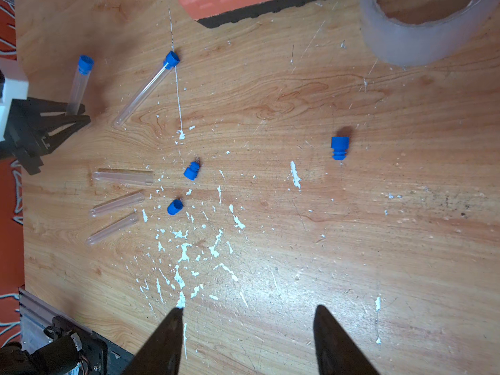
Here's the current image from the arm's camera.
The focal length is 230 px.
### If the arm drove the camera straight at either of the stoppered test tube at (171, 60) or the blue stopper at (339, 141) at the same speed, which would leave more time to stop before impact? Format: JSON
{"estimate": "the stoppered test tube"}

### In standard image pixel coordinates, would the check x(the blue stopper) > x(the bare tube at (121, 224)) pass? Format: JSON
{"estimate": "yes"}

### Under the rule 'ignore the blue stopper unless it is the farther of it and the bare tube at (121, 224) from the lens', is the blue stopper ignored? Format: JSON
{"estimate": "yes"}

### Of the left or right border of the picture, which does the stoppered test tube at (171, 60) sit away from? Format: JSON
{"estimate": "right"}

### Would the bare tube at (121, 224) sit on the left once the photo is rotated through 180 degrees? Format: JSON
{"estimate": "no"}

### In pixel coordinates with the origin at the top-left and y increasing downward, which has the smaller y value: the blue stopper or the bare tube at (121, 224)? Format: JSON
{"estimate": "the blue stopper"}

